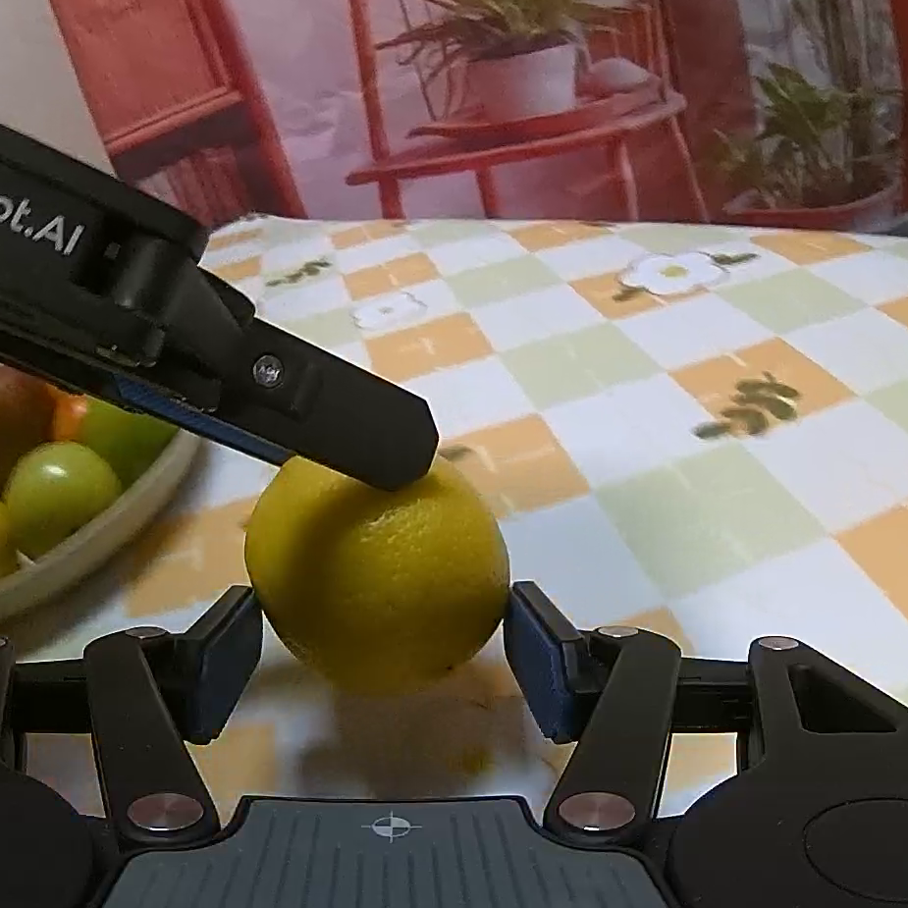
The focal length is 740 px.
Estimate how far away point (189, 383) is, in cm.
11.0
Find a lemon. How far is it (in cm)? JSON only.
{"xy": [386, 591], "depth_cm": 12.3}
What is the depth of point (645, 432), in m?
0.25
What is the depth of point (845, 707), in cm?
6.9
